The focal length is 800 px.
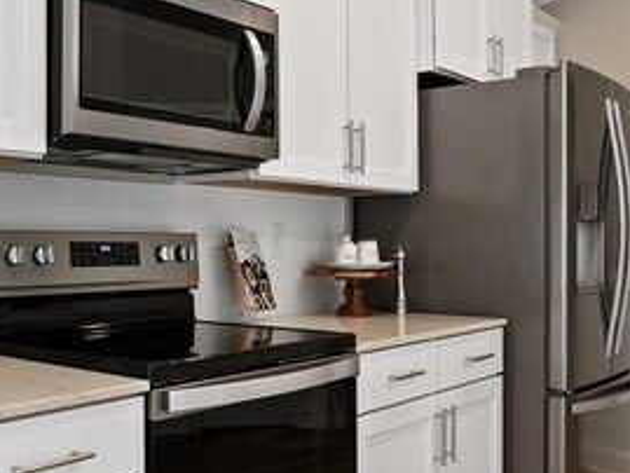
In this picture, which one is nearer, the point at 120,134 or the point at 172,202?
the point at 120,134

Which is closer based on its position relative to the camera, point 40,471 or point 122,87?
point 40,471

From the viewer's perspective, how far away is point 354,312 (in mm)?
2910

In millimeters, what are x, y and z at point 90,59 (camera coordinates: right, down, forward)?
(-465, -369, 1614)

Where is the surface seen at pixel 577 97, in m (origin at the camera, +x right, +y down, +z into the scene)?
(0.85, -0.47, 2.95)

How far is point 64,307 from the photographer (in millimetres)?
1923

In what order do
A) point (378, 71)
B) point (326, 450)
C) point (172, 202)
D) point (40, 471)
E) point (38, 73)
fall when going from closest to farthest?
1. point (40, 471)
2. point (38, 73)
3. point (326, 450)
4. point (172, 202)
5. point (378, 71)

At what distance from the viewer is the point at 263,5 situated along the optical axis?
2.10 m

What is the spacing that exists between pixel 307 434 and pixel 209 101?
82cm

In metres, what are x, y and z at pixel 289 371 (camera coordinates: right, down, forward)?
(-0.06, 0.29, 1.78)

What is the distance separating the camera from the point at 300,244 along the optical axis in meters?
2.97

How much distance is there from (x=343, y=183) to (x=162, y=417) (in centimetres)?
135

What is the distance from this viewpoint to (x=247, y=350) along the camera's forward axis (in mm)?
1670

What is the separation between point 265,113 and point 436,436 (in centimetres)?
111

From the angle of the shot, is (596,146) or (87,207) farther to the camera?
(596,146)

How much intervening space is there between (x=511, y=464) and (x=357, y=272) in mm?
840

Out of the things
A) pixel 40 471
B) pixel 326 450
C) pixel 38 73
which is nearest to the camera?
pixel 40 471

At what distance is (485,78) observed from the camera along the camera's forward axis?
11.0ft

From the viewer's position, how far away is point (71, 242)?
1941 mm

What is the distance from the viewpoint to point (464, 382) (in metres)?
2.68

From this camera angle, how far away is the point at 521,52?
3.66m

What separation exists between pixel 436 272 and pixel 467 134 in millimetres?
509
